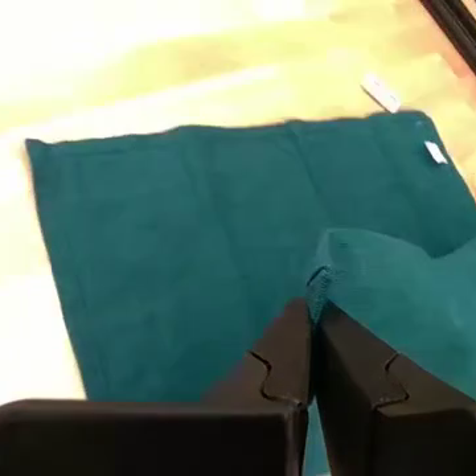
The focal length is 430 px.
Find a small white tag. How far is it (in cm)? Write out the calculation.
Position in the image: (373, 85)
Edges: (364, 76), (397, 109)
Apparent size = √((397 - 364)² + (109 - 76)²) = 47 px
Physical size ≈ 5.4 cm
Depth = focal length × physical size / apparent size = 430 × 5.4 / 47 = 49.4 cm
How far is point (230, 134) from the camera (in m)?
0.37
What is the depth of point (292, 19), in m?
0.48
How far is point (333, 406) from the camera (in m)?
0.08
